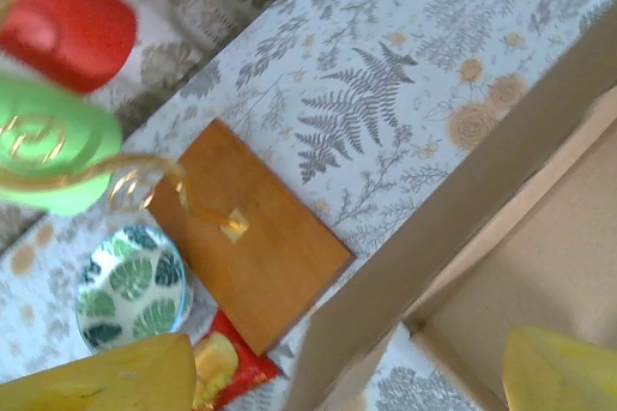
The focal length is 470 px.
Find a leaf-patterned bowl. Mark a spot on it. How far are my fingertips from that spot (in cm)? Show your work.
Where the fingertips would meet: pixel (348, 353), depth ~ 9.4 cm
Leaf-patterned bowl: pixel (134, 290), depth ~ 46.5 cm
Forward = object depth - fingertip depth = 46.5 - 9.4 = 37.1 cm
Right of the fingertips ~ -20.7 cm
Down from the fingertips ~ 7.3 cm
Straight-line distance = sqrt(forward**2 + right**2 + down**2) = sqrt(37.1**2 + (-20.7)**2 + 7.3**2) = 43.1 cm
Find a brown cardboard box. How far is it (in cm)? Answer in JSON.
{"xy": [573, 227], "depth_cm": 33.6}
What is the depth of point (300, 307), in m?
0.397
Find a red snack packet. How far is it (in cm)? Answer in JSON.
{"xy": [230, 370], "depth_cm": 39.8}
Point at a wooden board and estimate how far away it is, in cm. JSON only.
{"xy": [265, 278], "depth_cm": 41.5}
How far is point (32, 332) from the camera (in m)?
0.515
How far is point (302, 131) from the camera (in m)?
0.465
